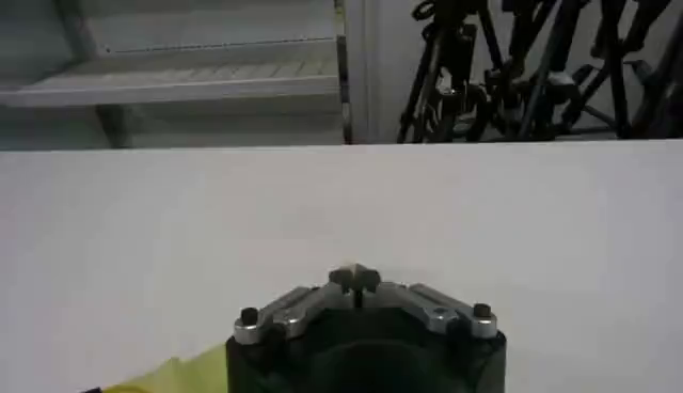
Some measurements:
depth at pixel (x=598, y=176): 12 inches.
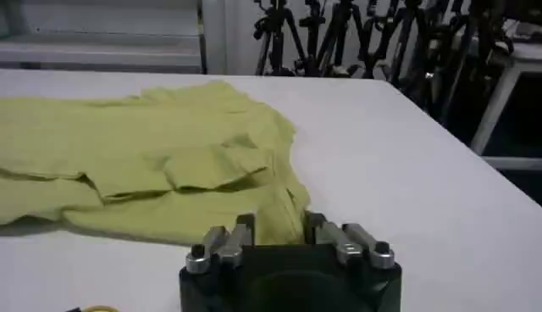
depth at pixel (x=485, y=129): 47 inches.
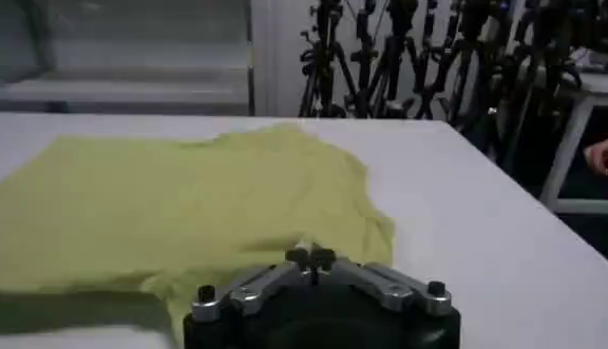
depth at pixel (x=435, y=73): 59 inches.
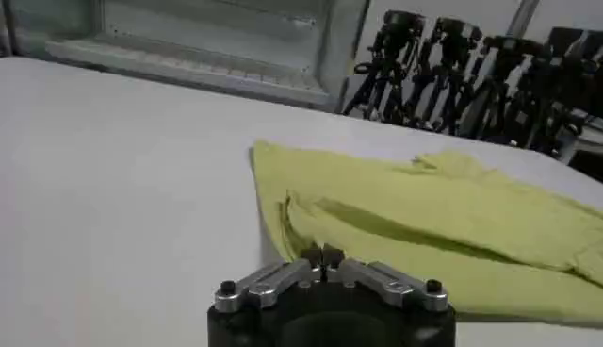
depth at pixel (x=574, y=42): 61 inches.
